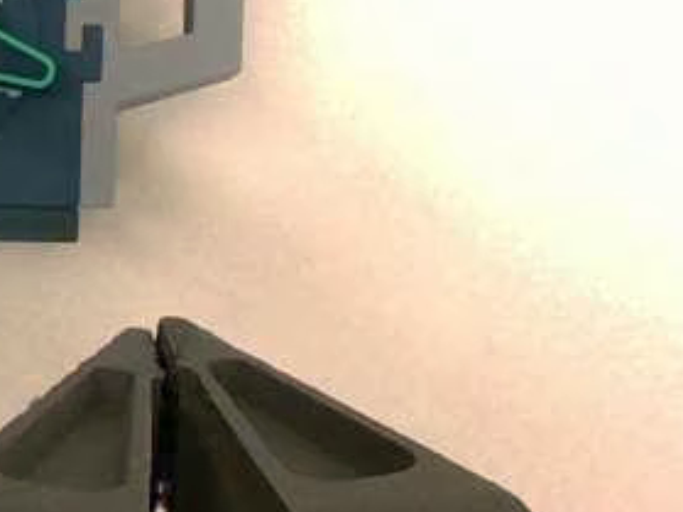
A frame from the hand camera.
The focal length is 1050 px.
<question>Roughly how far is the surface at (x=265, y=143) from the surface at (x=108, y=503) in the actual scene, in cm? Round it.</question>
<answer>32 centimeters</answer>
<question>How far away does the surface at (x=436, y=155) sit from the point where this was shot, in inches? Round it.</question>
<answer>16 inches</answer>
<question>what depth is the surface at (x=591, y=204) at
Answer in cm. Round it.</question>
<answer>43 centimeters</answer>
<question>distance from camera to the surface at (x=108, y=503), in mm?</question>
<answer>83 millimeters</answer>
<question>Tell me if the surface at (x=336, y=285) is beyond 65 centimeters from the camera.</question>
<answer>No</answer>
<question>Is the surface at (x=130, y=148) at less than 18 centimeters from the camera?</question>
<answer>No</answer>
